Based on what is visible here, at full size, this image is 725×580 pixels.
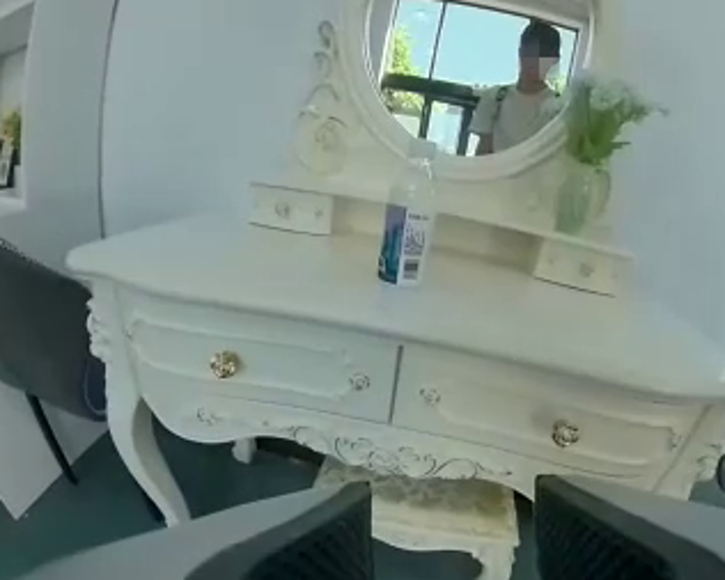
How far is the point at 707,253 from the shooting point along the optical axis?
56.8 cm

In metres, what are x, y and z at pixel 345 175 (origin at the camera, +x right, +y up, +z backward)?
(-0.039, 0.233, -0.704)

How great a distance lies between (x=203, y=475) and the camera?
96.4 centimetres

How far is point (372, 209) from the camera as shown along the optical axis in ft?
2.219

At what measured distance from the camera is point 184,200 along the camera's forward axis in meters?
0.843

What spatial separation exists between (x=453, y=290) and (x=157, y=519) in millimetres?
966

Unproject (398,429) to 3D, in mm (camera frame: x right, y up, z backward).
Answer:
(40, -175, -414)

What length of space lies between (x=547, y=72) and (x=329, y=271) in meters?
0.586

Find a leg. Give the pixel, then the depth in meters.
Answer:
[494, 574], 0.487 meters

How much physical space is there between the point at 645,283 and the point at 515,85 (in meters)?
0.532

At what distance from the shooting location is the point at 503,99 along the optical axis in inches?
24.20

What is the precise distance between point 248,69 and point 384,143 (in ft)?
1.162

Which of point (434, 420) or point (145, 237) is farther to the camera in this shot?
point (145, 237)

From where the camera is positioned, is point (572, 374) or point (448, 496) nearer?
point (572, 374)

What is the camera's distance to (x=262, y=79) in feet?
2.317

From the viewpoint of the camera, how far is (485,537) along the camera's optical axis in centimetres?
45.6

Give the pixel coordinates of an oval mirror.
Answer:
[485,10]

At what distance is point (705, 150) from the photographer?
50.9 cm

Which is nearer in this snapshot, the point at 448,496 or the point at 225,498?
the point at 448,496
